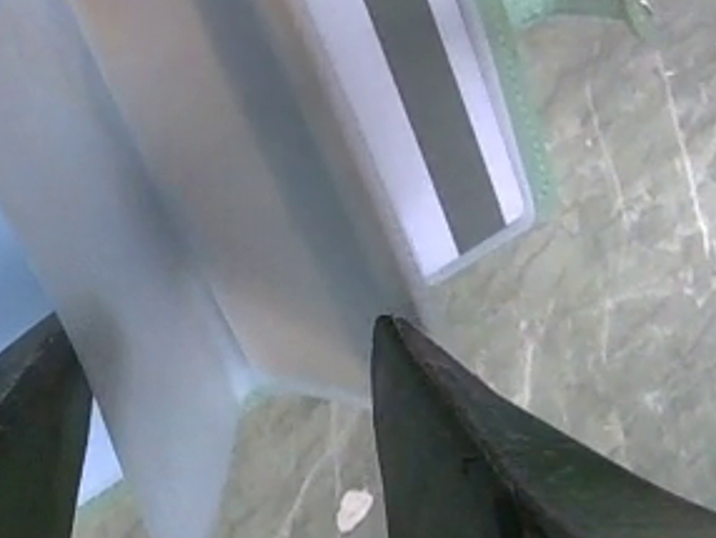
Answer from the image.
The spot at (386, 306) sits 16.3 cm from the camera.
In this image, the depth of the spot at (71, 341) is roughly 13.2 cm.
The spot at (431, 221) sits 20.3 cm from the camera.
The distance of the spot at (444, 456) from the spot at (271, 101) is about 6.1 cm.
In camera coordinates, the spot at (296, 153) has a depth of 14.9 cm.
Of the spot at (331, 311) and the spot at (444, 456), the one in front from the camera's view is the spot at (444, 456).
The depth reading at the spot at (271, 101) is 14.4 cm.
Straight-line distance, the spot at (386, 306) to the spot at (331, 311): 0.9 cm.
